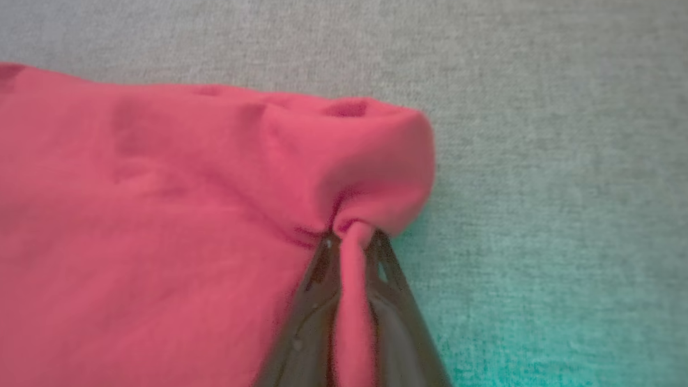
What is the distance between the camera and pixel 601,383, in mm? 77 millimetres
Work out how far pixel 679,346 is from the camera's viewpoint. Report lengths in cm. 7.6 centimetres
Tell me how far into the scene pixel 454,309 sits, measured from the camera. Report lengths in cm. 8.9 centimetres
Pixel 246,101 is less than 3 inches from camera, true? No
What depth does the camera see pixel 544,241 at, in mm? 91 millimetres
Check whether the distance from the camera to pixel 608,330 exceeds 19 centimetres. No
